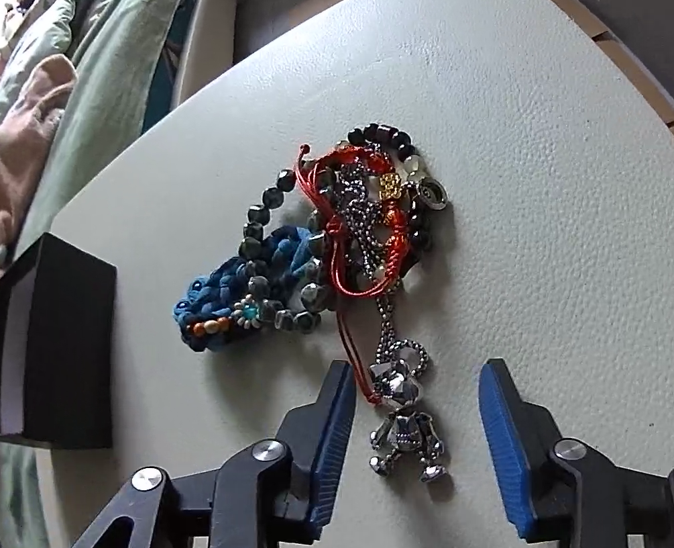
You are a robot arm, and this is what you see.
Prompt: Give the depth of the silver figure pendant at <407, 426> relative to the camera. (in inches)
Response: about 4.8 in

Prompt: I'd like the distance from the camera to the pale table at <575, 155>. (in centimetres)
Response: about 12.5 cm

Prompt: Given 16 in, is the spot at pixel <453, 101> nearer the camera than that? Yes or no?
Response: yes

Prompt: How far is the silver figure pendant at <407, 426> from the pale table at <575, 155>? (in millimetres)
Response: about 110 mm

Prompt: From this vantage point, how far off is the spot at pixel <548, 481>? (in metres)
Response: about 0.066 m

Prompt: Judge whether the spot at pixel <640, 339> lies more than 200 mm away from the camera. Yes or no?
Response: no

